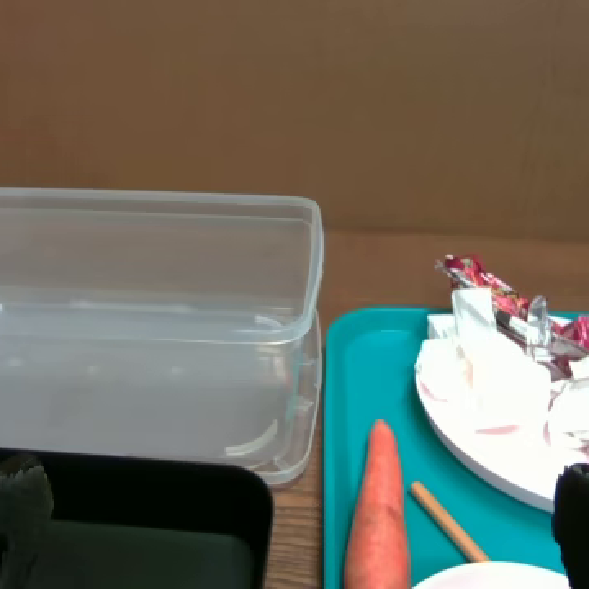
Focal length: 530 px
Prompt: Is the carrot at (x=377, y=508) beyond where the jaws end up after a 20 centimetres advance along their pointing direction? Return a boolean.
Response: False

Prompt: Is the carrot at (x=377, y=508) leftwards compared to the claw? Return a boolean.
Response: False

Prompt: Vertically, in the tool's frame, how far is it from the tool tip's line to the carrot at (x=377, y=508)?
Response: 13.4 centimetres down

